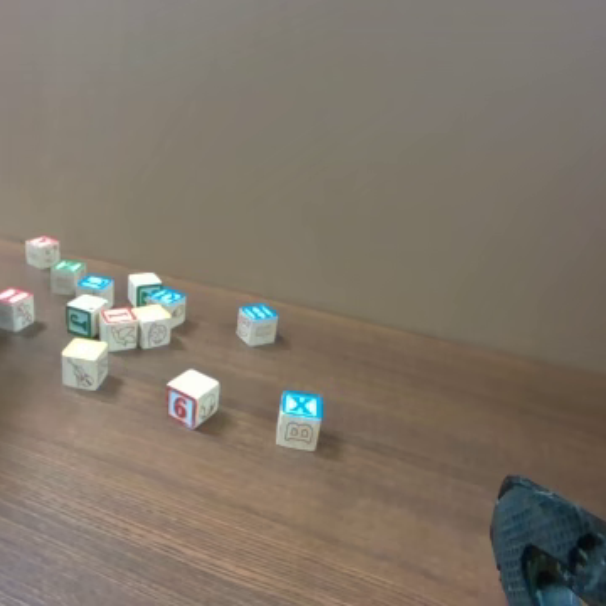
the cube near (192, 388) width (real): 4 centimeters
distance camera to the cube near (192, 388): 41 centimeters
